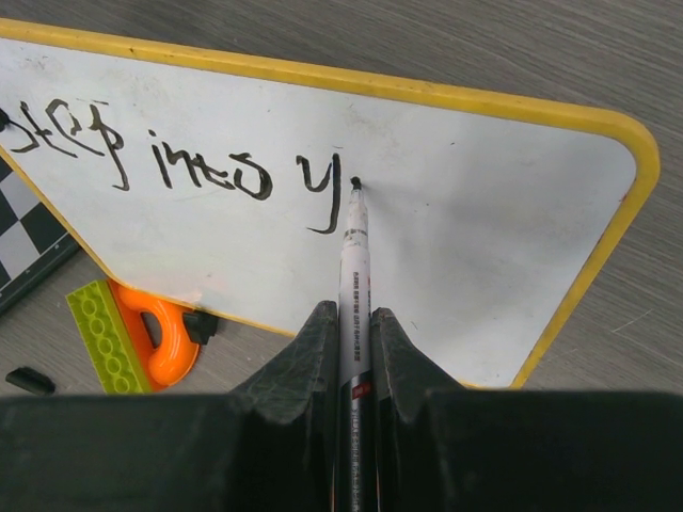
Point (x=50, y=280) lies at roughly 15.9 inches from the camera.
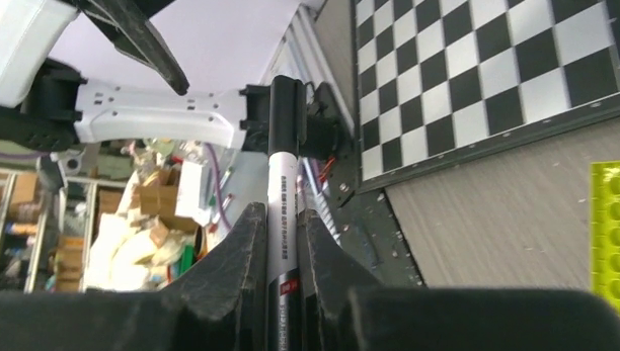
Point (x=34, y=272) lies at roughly 140.6 inches from the camera.
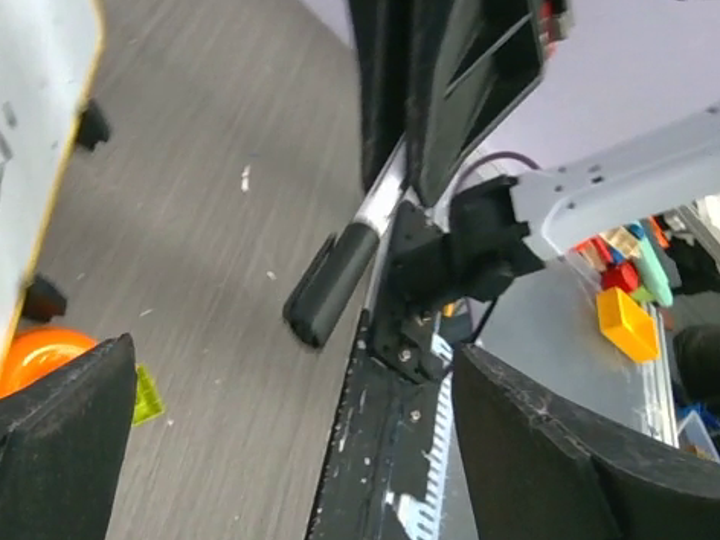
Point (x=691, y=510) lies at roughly 2.3 inches from the camera.
